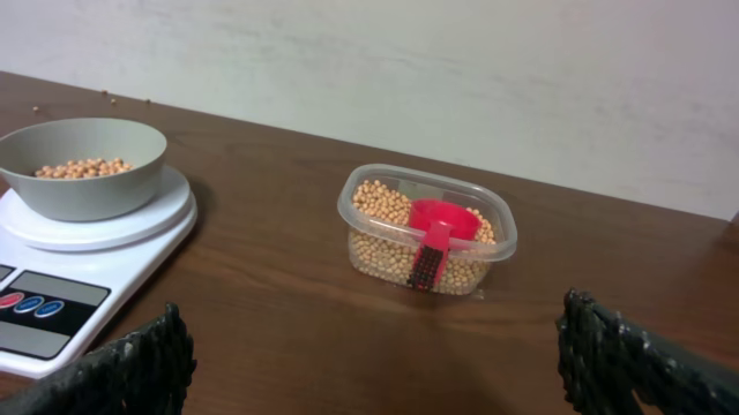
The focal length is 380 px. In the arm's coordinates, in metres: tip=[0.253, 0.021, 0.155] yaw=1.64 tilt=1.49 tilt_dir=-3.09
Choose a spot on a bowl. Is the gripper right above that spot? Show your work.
Bowl: pixel (81, 167)
Where the gripper would land: below the image
Offset right in the image ≈ -0.242 m
Offset up in the image ≈ 0.237 m
Image right, in the arm's axes = (cos(yaw), sin(yaw)) = (cos(1.64), sin(1.64)) = (-0.069, 0.998)
Image up, in the arm's axes = (-sin(yaw), cos(yaw)) = (-0.998, -0.069)
Move = offset right * image right + offset up * image up = -0.242 * (-0.069, 0.998) + 0.237 * (-0.998, -0.069) = (-0.220, -0.258) m
New position = tip + move = (0.253, 0.021) + (-0.220, -0.258) = (0.033, -0.237) m
Distance to move = sqrt((-0.220)^2 + (-0.258)^2) = 0.339 m
Lined up (within 0.02 m)? 0.339 >= 0.02, so no
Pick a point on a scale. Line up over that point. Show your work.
Scale: pixel (81, 271)
Where the gripper would land: below the image
Offset right in the image ≈ -0.193 m
Offset up in the image ≈ 0.150 m
Image right, in the arm's axes = (cos(yaw), sin(yaw)) = (cos(1.64), sin(1.64)) = (-0.069, 0.998)
Image up, in the arm's axes = (-sin(yaw), cos(yaw)) = (-0.998, -0.069)
Move = offset right * image right + offset up * image up = -0.193 * (-0.069, 0.998) + 0.150 * (-0.998, -0.069) = (-0.136, -0.203) m
New position = tip + move = (0.253, 0.021) + (-0.136, -0.203) = (0.117, -0.182) m
Distance to move = sqrt((-0.136)^2 + (-0.203)^2) = 0.244 m
Lined up to begin with (within 0.02 m)? 0.244 >= 0.02, so no
